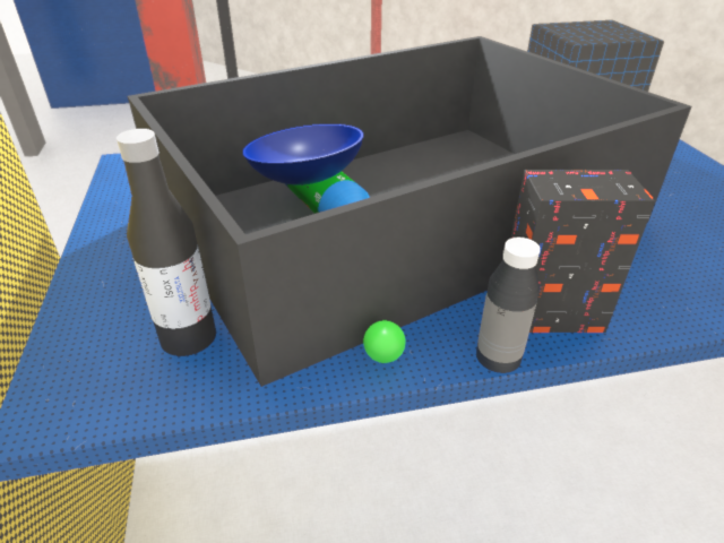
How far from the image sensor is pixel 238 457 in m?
1.42

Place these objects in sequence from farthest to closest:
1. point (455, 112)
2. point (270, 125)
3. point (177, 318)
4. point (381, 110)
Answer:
point (455, 112) > point (381, 110) > point (270, 125) > point (177, 318)

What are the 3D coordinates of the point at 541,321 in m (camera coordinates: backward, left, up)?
(-0.587, -0.194, -0.055)

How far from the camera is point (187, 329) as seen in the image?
54.8 cm

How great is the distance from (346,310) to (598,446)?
1.19 m

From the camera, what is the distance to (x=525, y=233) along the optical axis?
543mm

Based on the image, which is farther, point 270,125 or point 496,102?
point 496,102

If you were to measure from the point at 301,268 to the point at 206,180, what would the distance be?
1.316 feet

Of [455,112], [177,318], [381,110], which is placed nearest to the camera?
[177,318]

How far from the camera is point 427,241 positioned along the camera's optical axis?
0.55 metres

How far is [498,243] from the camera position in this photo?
24.29 inches

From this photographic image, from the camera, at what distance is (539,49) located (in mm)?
1727

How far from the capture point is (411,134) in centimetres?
97.3

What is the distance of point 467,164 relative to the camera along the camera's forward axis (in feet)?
3.02

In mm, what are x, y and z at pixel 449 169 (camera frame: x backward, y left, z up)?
(-908, -147, 172)

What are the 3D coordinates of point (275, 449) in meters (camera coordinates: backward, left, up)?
(-1.435, 0.229, -0.472)

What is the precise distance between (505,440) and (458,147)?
0.86 meters

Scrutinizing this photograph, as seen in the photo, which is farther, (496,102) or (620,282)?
(496,102)

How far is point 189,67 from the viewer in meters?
1.57

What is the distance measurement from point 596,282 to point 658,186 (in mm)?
283

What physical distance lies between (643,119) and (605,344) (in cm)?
27.7

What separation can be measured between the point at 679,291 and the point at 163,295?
59.1cm
